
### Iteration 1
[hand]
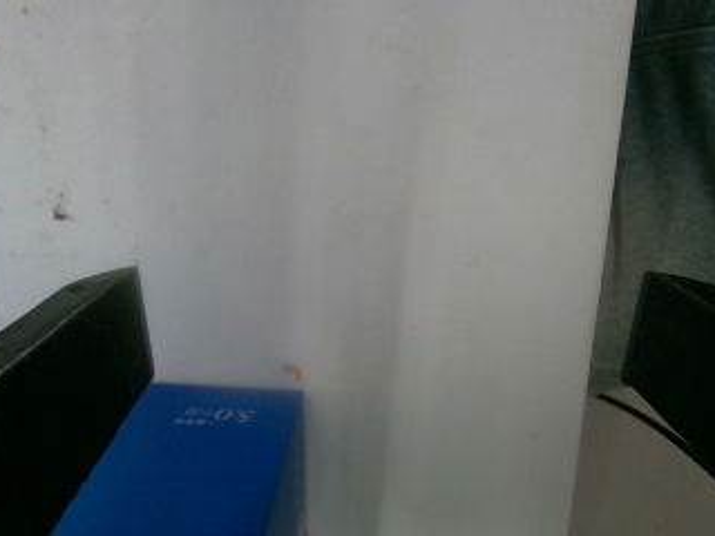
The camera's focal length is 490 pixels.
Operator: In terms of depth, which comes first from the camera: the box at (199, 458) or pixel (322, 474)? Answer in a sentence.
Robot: I'd say the box at (199, 458).
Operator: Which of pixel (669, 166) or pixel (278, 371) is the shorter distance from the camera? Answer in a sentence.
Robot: That would be pixel (278, 371).
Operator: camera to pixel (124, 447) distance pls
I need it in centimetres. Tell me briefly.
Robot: Looks like 19.2 cm.

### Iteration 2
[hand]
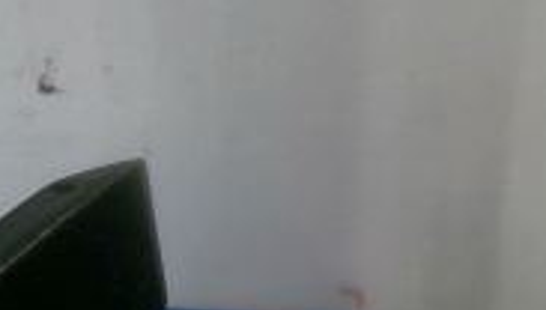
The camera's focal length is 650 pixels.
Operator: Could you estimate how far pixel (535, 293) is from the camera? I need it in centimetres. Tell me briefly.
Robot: Estimated at 22.7 cm.

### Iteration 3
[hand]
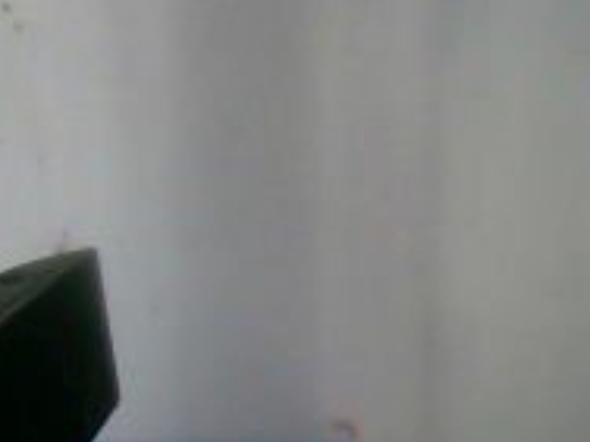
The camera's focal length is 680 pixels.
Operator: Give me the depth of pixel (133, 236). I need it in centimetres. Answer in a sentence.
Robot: I'd estimate 28.4 cm.
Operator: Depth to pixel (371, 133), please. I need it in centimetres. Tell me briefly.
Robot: Roughly 25.9 cm from the viewpoint.
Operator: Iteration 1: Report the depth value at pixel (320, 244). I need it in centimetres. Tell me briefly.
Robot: Depth: 23.0 cm.

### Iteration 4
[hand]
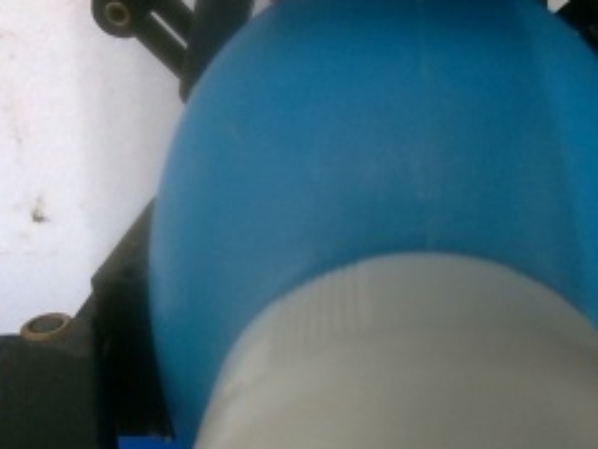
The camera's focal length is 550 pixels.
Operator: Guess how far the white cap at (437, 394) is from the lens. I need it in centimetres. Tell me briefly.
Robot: Roughly 5.5 cm.
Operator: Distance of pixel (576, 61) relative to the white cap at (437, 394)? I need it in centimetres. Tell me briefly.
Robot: About 5.5 cm.
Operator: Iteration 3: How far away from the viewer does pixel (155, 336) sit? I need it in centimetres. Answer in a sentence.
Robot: The camera is 29.1 cm from pixel (155, 336).
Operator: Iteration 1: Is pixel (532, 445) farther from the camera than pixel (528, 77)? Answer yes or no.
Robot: yes
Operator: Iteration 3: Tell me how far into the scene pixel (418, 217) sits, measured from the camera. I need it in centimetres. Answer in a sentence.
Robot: I'd estimate 26.2 cm.
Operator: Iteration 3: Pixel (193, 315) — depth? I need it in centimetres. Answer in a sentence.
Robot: It's roughly 28.6 cm from the lens.
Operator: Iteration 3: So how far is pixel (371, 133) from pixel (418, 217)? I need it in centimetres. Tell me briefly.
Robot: Straight line: 3.7 cm.
